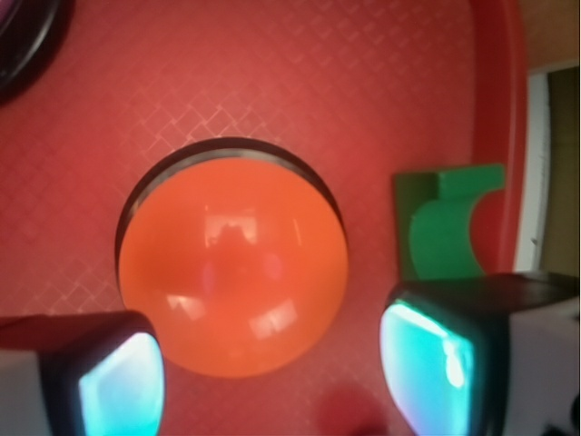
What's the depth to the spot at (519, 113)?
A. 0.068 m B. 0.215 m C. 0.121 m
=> C
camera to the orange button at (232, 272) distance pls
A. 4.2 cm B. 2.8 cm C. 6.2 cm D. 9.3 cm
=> D
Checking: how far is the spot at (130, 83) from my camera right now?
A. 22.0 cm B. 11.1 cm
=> B
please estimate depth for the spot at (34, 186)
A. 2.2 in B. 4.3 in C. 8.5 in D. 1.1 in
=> B
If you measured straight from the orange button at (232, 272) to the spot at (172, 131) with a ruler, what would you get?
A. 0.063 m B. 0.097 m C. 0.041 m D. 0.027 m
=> A
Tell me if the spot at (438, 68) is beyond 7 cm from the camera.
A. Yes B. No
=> A
